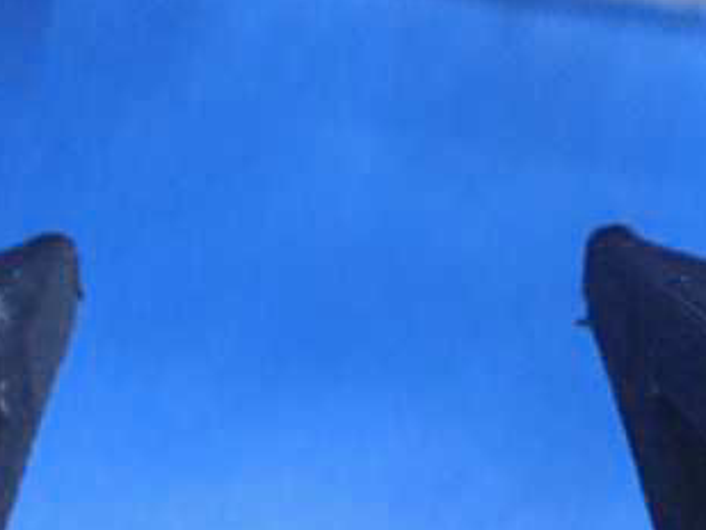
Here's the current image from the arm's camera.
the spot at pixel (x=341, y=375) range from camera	21cm.
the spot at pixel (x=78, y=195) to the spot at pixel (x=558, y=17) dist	7cm.
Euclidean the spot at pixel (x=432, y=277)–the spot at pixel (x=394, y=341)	1cm.
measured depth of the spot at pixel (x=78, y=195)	21cm.
